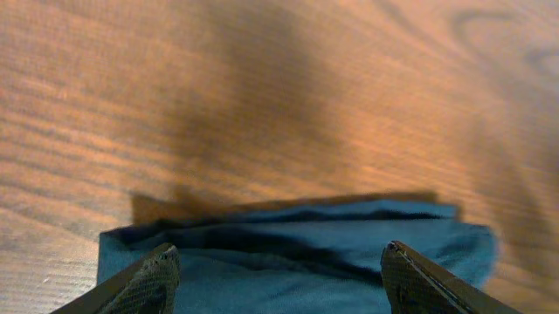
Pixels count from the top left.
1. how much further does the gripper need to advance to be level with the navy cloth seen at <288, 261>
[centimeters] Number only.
6.9
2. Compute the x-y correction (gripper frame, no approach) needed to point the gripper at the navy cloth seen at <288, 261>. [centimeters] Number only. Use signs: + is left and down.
(-0.5, 7.3)
